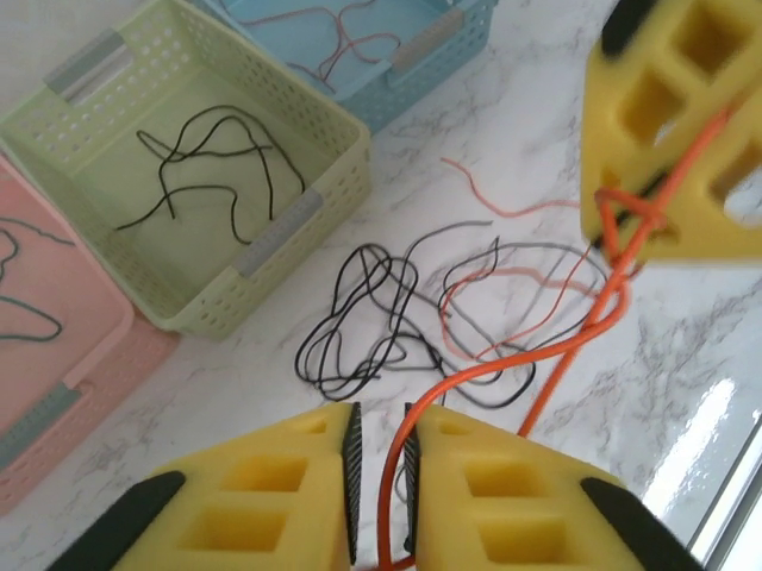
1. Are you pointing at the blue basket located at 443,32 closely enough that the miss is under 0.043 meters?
no
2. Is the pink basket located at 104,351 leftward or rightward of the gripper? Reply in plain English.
Compared with the jaws, the pink basket located at 104,351 is off to the left.
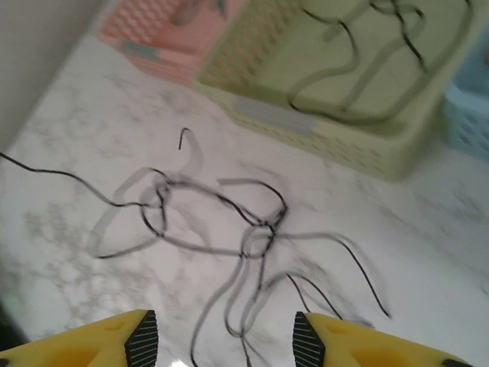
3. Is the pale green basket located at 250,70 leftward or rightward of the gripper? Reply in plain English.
Compared with the jaws, the pale green basket located at 250,70 is off to the right.
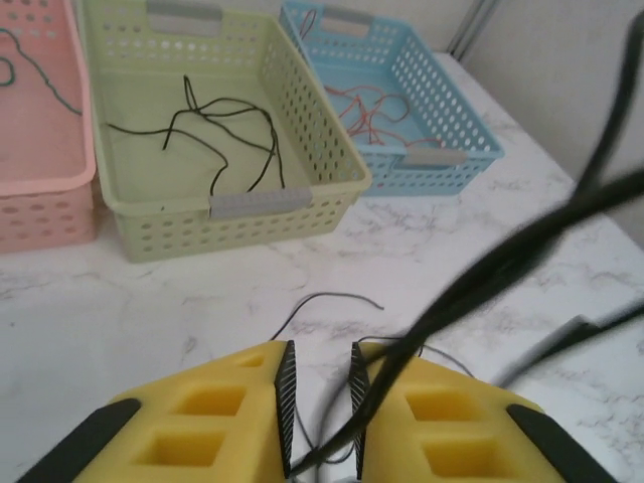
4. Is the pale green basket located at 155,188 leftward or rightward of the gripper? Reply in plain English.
Compared with the jaws, the pale green basket located at 155,188 is off to the left.
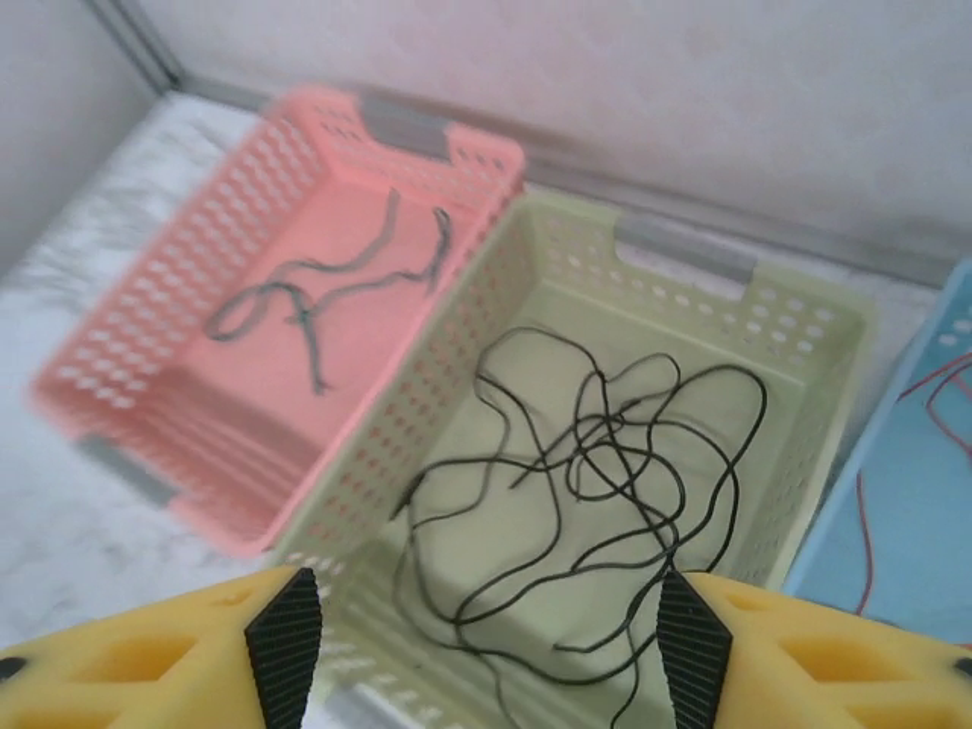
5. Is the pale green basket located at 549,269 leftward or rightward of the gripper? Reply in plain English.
Compared with the jaws, the pale green basket located at 549,269 is off to the right.
